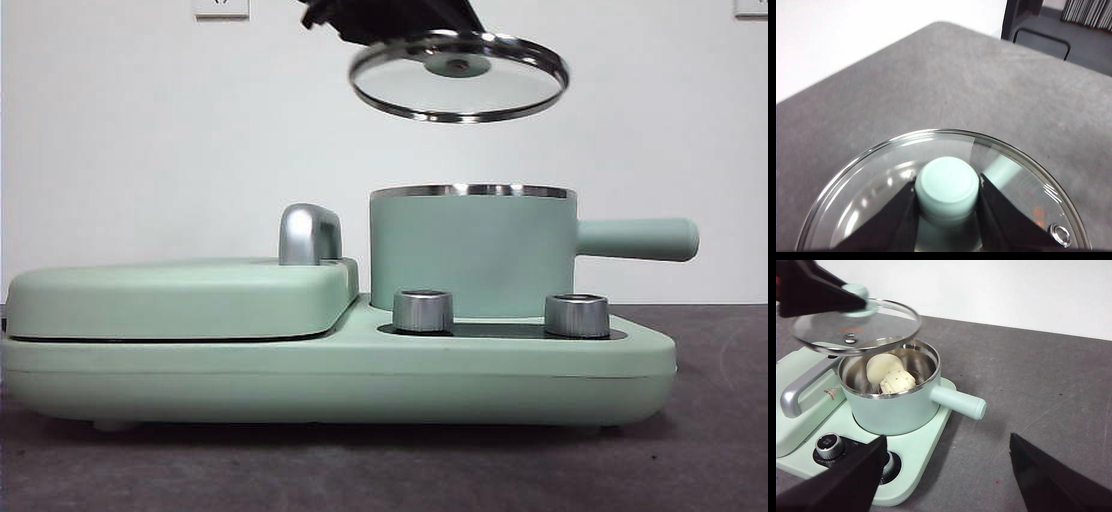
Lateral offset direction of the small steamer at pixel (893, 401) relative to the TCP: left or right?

The small steamer at pixel (893, 401) lies to the gripper's left.

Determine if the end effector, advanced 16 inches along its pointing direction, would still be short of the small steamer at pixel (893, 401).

no

